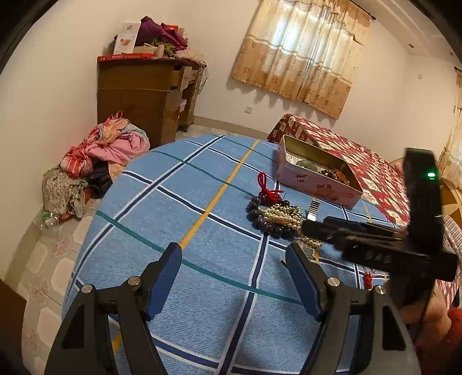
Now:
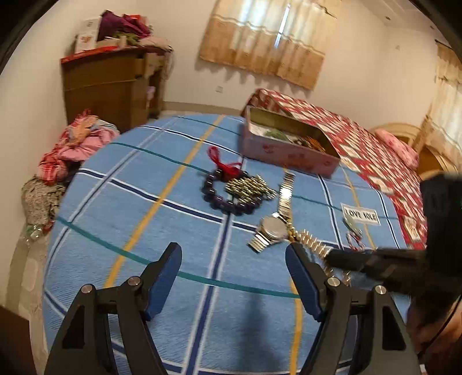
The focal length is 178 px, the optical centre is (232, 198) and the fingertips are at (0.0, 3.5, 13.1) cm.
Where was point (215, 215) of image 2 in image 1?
[255, 233]
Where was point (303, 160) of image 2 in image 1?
[330, 191]
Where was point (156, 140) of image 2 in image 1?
[199, 156]
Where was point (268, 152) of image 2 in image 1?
[299, 180]
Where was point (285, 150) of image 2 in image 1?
[314, 180]
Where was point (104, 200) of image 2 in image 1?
[152, 205]
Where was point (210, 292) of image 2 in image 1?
[250, 297]
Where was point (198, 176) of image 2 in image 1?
[239, 196]
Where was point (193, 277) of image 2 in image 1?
[236, 283]
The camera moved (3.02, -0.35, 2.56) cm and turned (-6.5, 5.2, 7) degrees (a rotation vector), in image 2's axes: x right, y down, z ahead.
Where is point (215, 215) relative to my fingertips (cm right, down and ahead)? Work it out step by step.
Same point in image 1: (255, 233)
Lens distortion: small
Corrected for the turn = (255, 233) rotated by (6.5, -5.2, -7) degrees = (241, 210)
Shift in x = 241 - 215 = 26 px
Pixels from centre = 241 - 232 = 9 px
Depth = (focal length * move right - pixels from centre * move ahead) / shift = (178 * 3.02 - 9 * 2.56) / 26 = (537.56 - 23.04) / 26 = 514.52 / 26 = 19.8 cm
Right of the camera = (x - centre x) * depth / focal length = (215 - 232) * 19.8 / 178 = -1.9 cm
Down from the camera = (y - centre y) * depth / focal length = (215 - 198) * 19.8 / 178 = 1.9 cm
Offset = (right, down, depth) - fingertips = (-1.9, 1.9, 19.8) - (0.0, 3.5, 13.1) = (-1.9, -1.6, 6.7) cm
Between the fingers? no
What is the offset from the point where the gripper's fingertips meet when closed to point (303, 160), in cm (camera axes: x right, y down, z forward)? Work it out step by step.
Same point in image 1: (330, 191)
Lens distortion: too large to triangulate
Estimated depth ~ 30.7 cm
Right of the camera ~ 13.1 cm
Down from the camera ~ -7.1 cm
Offset = (right, down, depth) - fingertips = (13.1, -7.1, 30.7) - (0.0, 3.5, 13.1) = (13.1, -10.6, 17.6) cm
Between the fingers? no
